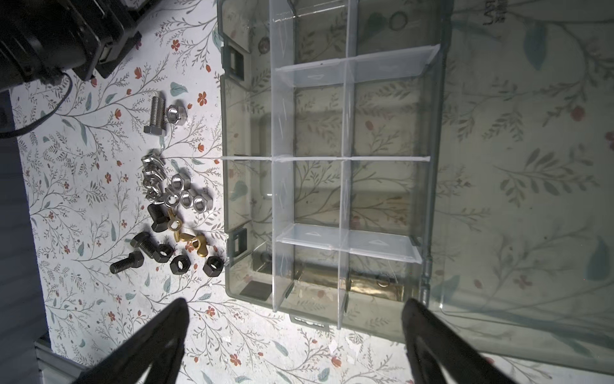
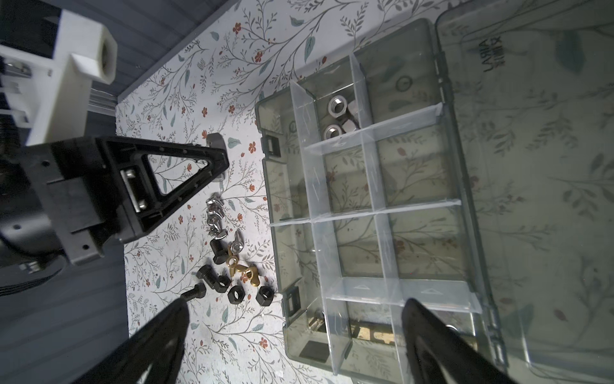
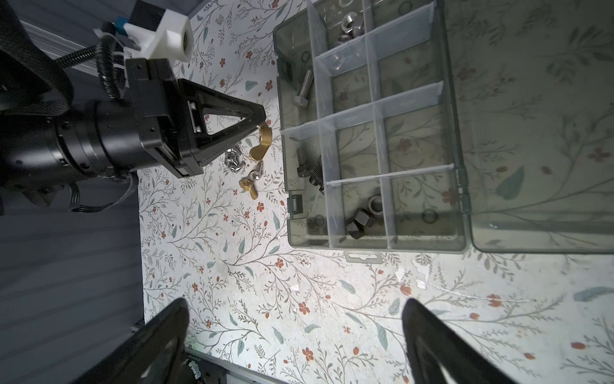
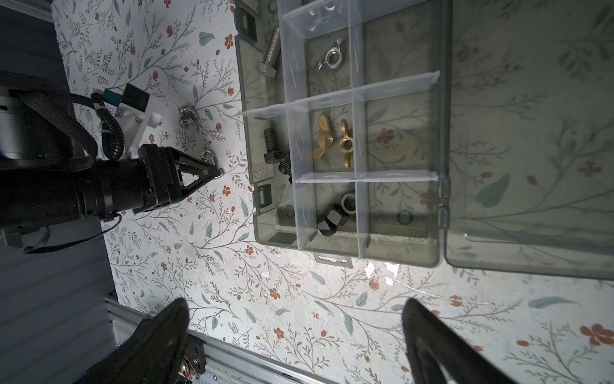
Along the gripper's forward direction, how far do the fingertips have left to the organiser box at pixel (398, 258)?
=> 9.0 cm from the fingertips.
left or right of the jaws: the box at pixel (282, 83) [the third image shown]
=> Left, I think.
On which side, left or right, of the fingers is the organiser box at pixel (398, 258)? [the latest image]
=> For the organiser box at pixel (398, 258), it's right.
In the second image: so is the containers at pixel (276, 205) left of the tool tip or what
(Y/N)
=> Y.
